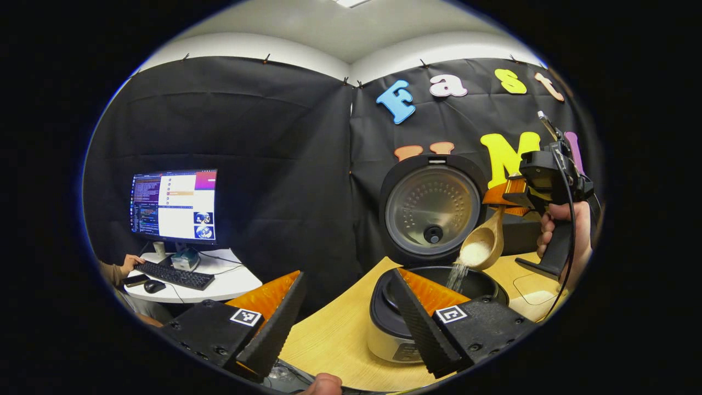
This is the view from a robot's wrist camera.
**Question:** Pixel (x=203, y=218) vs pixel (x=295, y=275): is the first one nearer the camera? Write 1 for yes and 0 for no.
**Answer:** 0

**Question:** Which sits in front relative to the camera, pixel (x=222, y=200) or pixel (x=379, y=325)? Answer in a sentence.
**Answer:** Pretty sure it's pixel (x=379, y=325).

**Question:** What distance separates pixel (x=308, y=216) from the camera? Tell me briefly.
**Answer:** Approximately 0.875 m.

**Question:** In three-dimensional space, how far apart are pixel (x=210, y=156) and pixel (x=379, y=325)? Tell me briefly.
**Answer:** Roughly 0.824 m.

